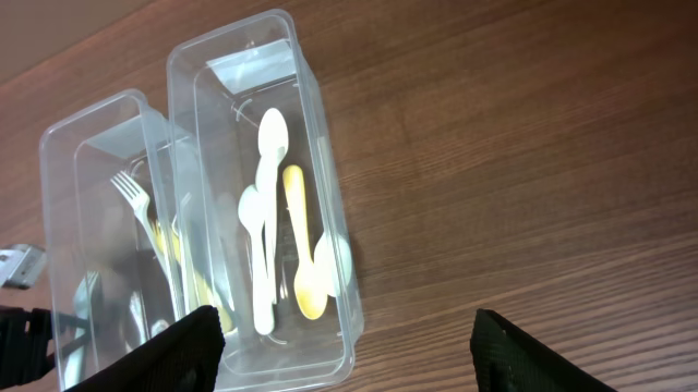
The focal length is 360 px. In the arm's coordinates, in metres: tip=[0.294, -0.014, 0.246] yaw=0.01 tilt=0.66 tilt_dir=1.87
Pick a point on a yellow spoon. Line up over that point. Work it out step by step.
Yellow spoon: pixel (311, 295)
Spot straight below the gripper: (405, 283)
Error right in the picture ≈ -0.091 m
Error up in the picture ≈ -0.012 m
Picture right, in the arm's axes = (cos(yaw), sin(yaw)) = (cos(0.01), sin(0.01)) = (1.000, 0.010)
Picture up, in the arm's axes = (-sin(yaw), cos(yaw)) = (-0.010, 1.000)
Move = error right × picture right + error up × picture up = -0.091 × (1.000, 0.010) + (-0.012) × (-0.010, 1.000) = (-0.091, -0.013) m
Target = tip + move = (0.294, -0.014) + (-0.091, -0.013) = (0.203, -0.027) m
Length of the move = √((-0.091)² + (-0.013)²) = 0.092 m
Lined up already (within 0.02 m)? 0.092 ≥ 0.02, so no
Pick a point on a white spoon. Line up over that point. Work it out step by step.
White spoon: pixel (251, 207)
Spot straight below the gripper: (405, 283)
Error right in the picture ≈ -0.165 m
Error up in the picture ≈ 0.080 m
Picture right, in the arm's axes = (cos(yaw), sin(yaw)) = (cos(0.01), sin(0.01)) = (1.000, 0.010)
Picture up, in the arm's axes = (-sin(yaw), cos(yaw)) = (-0.010, 1.000)
Move = error right × picture right + error up × picture up = -0.165 × (1.000, 0.010) + 0.080 × (-0.010, 1.000) = (-0.166, 0.078) m
Target = tip + move = (0.294, -0.014) + (-0.166, 0.078) = (0.128, 0.064) m
Length of the move = √((-0.166)² + 0.078²) = 0.183 m
Lined up already (within 0.02 m)? 0.183 ≥ 0.02, so no
